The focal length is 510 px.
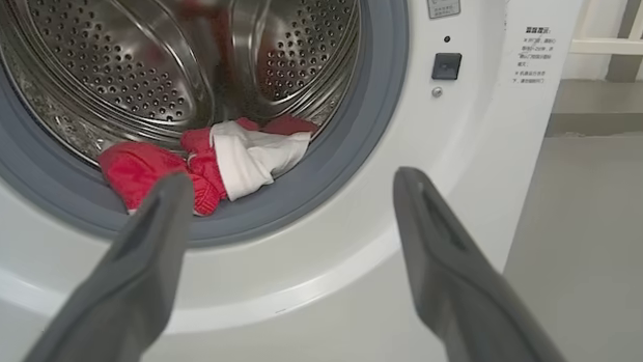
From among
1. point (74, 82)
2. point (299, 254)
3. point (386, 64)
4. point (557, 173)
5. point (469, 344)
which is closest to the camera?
point (469, 344)

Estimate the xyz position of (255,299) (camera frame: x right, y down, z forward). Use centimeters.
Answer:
(-6.0, 10.9, 47.5)

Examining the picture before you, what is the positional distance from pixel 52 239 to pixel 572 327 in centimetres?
75.7

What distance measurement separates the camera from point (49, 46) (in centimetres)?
67.2

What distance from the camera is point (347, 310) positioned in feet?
1.60

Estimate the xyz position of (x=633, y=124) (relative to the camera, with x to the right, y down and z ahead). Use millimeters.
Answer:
(915, -163, 1481)

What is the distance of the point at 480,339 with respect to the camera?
0.07 m

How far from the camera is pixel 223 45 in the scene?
70.2cm

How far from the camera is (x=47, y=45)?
67.0 centimetres

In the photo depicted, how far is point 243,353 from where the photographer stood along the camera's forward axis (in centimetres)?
48.8

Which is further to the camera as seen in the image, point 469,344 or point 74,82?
point 74,82

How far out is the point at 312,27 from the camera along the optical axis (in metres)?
0.72

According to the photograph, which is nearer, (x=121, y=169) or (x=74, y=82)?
(x=121, y=169)

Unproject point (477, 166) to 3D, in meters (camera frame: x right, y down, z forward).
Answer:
(0.131, -0.012, 0.429)

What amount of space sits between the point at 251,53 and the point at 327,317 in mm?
394

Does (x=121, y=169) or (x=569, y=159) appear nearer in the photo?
(x=121, y=169)

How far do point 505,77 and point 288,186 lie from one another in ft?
0.65

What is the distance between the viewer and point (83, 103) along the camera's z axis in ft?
2.32

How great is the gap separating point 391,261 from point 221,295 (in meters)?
0.16

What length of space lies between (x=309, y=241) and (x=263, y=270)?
0.05 m

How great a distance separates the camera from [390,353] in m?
0.53

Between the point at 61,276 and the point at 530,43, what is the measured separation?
0.42m

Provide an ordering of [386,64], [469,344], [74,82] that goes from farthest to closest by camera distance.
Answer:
[74,82], [386,64], [469,344]
